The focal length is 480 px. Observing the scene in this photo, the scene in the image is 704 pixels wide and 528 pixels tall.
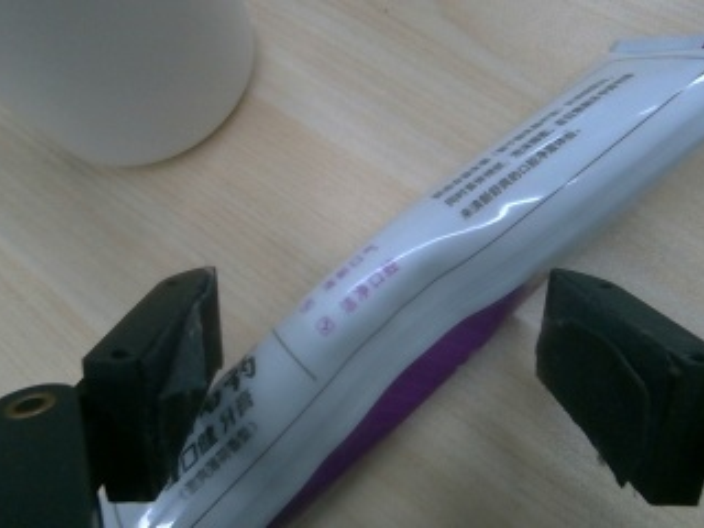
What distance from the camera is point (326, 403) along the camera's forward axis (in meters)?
0.092

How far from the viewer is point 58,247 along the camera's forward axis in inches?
5.26

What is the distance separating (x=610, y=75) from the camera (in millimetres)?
110

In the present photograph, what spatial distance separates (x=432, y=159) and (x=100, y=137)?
88 millimetres

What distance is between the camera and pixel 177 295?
0.083 meters

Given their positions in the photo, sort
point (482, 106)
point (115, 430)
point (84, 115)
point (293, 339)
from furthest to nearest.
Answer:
point (482, 106), point (84, 115), point (293, 339), point (115, 430)

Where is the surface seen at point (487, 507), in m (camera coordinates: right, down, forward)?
(0.030, 0.055, 0.108)

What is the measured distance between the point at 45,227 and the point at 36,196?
0.011 meters

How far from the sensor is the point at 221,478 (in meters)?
0.085

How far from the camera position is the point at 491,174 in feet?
0.326

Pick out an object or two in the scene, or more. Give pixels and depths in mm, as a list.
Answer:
- white cup [91,71]: 99 mm
- white toothpaste tube [443,273]: 95 mm

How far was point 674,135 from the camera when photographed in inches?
3.86

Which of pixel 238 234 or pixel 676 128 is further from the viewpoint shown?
pixel 238 234

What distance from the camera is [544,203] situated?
0.096m

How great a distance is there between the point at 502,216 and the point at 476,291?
0.016 metres

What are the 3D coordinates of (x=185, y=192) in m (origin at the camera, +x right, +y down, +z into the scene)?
(-0.048, -0.020, 0.135)

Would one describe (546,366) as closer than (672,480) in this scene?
No

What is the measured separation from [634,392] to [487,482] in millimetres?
52
